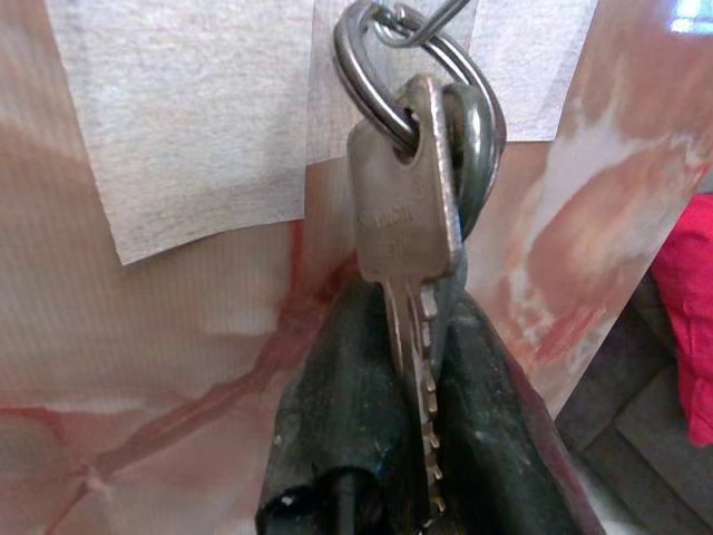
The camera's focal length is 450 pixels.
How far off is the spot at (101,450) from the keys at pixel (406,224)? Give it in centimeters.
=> 8.3 centimeters
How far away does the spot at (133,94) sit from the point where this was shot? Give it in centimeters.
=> 6.2 centimeters
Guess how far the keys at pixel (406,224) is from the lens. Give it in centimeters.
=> 7.0 centimeters
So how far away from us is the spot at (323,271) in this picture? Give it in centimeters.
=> 9.9 centimeters
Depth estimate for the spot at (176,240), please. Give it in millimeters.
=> 77 millimeters
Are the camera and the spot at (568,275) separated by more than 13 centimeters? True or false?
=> true
